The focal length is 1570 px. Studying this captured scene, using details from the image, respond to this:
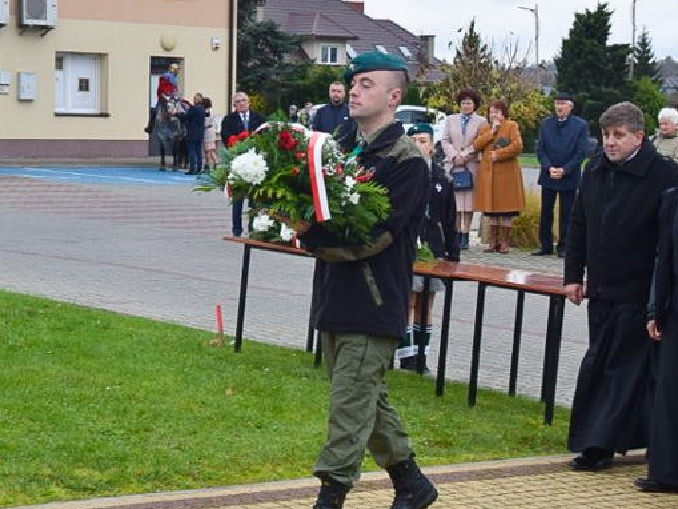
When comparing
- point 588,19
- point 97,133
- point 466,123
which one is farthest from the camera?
point 588,19

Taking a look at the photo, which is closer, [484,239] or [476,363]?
[476,363]

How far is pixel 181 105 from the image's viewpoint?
35707 mm

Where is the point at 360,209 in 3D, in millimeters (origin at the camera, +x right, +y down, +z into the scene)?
(89, -186, 6545)

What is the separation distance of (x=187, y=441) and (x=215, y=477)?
0.65m

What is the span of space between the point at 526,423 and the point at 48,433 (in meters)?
3.10

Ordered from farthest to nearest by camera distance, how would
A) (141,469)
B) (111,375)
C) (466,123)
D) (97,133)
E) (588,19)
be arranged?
(588,19), (97,133), (466,123), (111,375), (141,469)

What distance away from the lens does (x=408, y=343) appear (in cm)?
1167

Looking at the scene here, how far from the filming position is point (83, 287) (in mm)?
16113

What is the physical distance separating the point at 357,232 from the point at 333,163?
309 mm

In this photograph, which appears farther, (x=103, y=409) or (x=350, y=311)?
(x=103, y=409)

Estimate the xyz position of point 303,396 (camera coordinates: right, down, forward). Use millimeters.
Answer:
(-230, 910, 10099)

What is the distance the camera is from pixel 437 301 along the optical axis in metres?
16.4

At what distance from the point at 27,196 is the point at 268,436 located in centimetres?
1931

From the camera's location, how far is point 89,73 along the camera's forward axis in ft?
134

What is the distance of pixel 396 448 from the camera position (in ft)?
23.1

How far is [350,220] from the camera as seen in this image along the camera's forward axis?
6551 mm

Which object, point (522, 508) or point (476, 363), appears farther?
point (476, 363)

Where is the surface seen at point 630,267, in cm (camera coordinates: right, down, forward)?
(162, 7, 866)

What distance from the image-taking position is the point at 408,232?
690 centimetres

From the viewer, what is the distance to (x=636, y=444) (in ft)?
28.2

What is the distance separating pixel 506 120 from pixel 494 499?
46.5 ft

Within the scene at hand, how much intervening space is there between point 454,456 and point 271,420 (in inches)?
45.9
